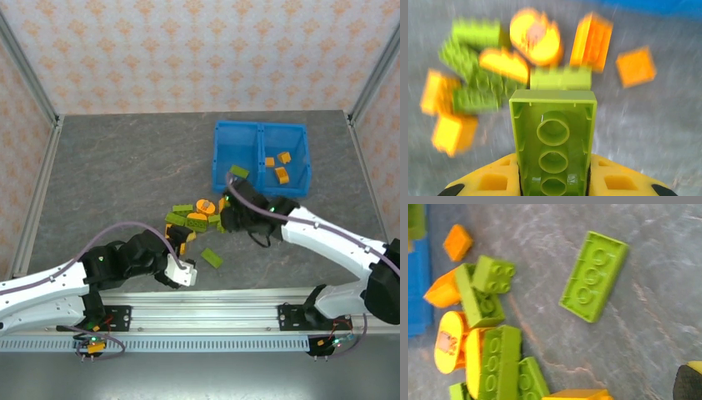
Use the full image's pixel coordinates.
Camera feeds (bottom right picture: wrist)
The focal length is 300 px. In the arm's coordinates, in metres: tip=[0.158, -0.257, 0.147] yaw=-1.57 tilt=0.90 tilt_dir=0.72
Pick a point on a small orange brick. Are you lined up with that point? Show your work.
Small orange brick: at (457, 242)
Going straight down, the gripper lands at: (667, 343)
Gap right in the picture ≈ -0.217 m
Gap up in the picture ≈ 0.104 m
Picture right, in the arm's axes = (cos(yaw), sin(yaw)) = (cos(-1.57), sin(-1.57)) = (0.001, -1.000)
Picture up, in the arm's axes = (-sin(yaw), cos(yaw)) = (1.000, 0.001)
Move = gap right × picture right + gap up × picture up = -0.217 × (0.001, -1.000) + 0.104 × (1.000, 0.001) = (0.104, 0.217) m
Goal = tip + move = (0.158, -0.257) + (0.104, 0.217) = (0.262, -0.040) m
Length of the move = √(0.104² + 0.217²) = 0.241 m
Lined up (within 0.02 m)? 0.241 ≥ 0.02, so no
